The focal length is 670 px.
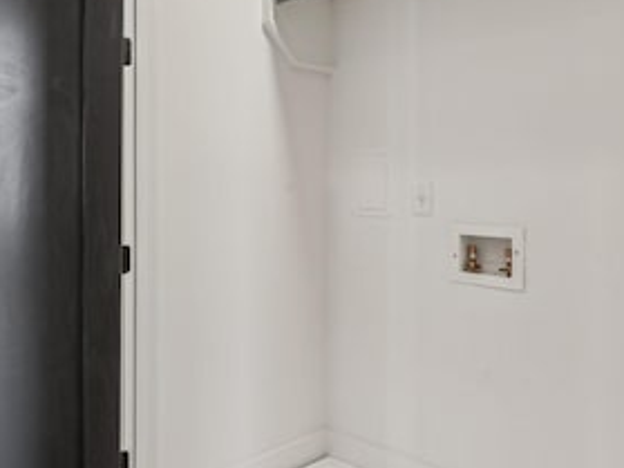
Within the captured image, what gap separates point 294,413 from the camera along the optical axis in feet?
9.11

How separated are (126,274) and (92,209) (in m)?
0.22

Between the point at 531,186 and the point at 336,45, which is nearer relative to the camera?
the point at 531,186

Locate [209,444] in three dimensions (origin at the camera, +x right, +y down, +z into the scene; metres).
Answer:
(-0.38, 0.75, 2.42)

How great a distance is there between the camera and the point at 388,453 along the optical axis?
2713 mm

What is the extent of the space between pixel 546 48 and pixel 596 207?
53cm

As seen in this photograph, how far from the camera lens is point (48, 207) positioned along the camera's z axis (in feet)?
5.72

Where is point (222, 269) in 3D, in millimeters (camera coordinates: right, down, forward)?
(-335, 127, 2425)

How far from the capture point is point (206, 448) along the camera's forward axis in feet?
7.90

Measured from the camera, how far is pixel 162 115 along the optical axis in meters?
2.05

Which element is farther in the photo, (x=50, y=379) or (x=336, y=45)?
(x=336, y=45)

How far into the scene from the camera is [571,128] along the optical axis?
2196 mm

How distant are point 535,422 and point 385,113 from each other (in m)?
1.21

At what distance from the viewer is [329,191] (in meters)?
2.85

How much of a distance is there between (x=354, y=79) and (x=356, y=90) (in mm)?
48

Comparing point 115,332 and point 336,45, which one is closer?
point 115,332

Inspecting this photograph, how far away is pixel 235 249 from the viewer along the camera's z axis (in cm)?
247

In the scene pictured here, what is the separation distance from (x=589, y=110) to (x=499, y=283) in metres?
0.62

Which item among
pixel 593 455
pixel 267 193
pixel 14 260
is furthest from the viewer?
pixel 267 193

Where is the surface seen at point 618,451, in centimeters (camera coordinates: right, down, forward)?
(88, 63, 215)

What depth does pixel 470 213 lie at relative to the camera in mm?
2435

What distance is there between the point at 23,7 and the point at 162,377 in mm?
1236

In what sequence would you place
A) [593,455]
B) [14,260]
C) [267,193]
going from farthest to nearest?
[267,193], [593,455], [14,260]
